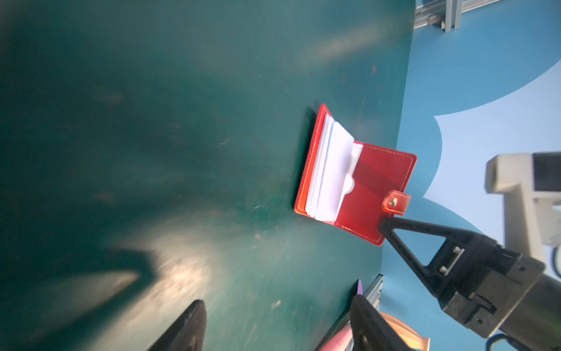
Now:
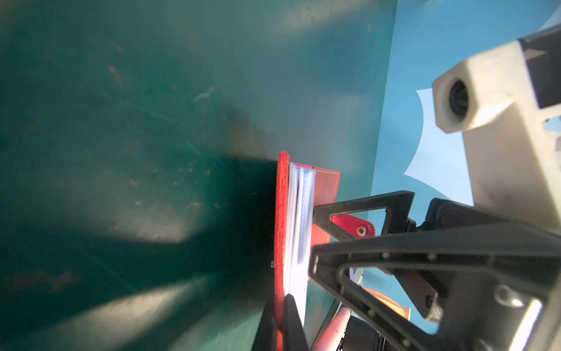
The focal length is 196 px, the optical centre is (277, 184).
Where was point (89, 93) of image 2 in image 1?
[161, 148]
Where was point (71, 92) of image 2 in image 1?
[153, 148]
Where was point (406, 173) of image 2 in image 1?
[424, 196]
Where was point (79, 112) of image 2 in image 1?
[155, 158]
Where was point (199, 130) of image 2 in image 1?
[217, 163]
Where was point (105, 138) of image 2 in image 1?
[165, 170]
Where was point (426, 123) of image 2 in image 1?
[444, 146]
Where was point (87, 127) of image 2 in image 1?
[158, 165]
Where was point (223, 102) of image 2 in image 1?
[233, 145]
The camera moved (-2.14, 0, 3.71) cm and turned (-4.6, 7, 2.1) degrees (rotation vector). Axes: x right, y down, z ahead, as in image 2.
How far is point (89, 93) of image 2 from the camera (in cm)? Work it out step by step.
Same point in image 1: (161, 148)
Lens distortion: small
Corrected for the turn = (161, 148) rotated by (4.6, -7, -2.1) degrees = (122, 133)
Shift in y = 133 − 93 = 40 px
Pixels from centre = 133 − 184 = -51 px
Depth = (focal length × move down − pixels from centre × move ahead) ÷ shift = (196 × 0 − (-51) × 3.71) ÷ 40 = (0 − (-189.21)) ÷ 40 = 189.21 ÷ 40 = 4.7 cm
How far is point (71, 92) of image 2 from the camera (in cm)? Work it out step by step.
Same point in image 1: (153, 148)
Lens distortion: small
Corrected for the turn = (153, 148) rotated by (4.6, -7, -2.1) degrees = (112, 133)
Shift in x = 112 − 71 = 41 px
Pixels from centre = 112 − 277 = -165 px
Depth = (focal length × move right − pixels from centre × move ahead) ÷ shift = (196 × (-2.14) − (-165) × 3.71) ÷ 41 = (-419.44 − (-612.15)) ÷ 41 = 192.71 ÷ 41 = 4.7 cm
